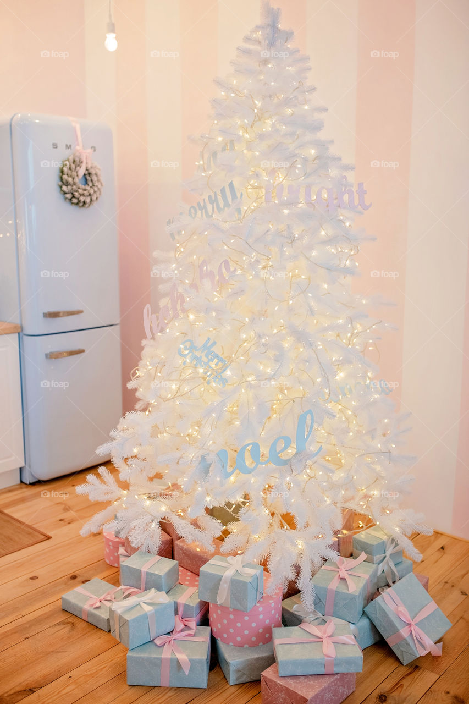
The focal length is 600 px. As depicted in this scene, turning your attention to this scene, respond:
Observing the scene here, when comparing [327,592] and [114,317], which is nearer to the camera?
[327,592]

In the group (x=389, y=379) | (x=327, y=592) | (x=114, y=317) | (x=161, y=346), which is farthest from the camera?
(x=114, y=317)

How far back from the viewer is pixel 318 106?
2113mm

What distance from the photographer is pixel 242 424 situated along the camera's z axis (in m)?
1.90

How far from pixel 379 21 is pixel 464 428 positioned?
176 centimetres

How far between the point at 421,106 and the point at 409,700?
216cm

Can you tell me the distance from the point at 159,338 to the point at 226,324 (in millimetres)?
375

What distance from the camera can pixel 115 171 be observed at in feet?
11.8

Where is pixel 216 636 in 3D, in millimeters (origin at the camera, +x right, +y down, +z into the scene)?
(-53, 848, 1779)

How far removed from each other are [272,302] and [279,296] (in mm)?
30

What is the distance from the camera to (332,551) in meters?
1.89

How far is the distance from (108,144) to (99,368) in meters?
1.18

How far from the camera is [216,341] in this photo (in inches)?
83.3

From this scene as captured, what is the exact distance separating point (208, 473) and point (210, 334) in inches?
19.8

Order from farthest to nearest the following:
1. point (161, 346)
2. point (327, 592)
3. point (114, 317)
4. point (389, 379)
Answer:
1. point (114, 317)
2. point (389, 379)
3. point (161, 346)
4. point (327, 592)

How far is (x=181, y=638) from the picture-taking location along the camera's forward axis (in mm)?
1727

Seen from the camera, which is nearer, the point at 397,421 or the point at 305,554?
the point at 305,554

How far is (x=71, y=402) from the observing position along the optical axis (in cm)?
309

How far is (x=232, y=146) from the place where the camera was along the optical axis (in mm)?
2109

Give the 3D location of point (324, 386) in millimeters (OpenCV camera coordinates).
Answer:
(309, 119, 2057)

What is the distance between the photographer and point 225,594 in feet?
5.60

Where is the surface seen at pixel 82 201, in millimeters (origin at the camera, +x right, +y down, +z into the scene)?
(-756, -749, 2969)

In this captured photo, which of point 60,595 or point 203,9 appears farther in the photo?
point 203,9
